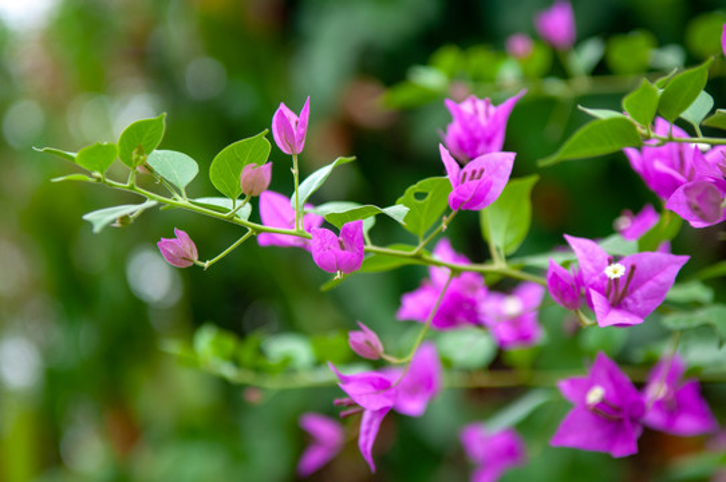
The estimated length of the pink flower bud at (x=291, y=129) is 2.3 centimetres.
A gripper closing on the blurred purple flower at (x=390, y=394) needs an opening of about 4.8 centimetres.
Lengthwise, the small green leaflet at (x=596, y=141) comes in at around 4.1 centimetres.
The estimated width of the pink flower bud at (x=291, y=129) is 1.4 centimetres.
The real-world width of the thin stem at (x=296, y=194) is close to 0.1 centimetres.
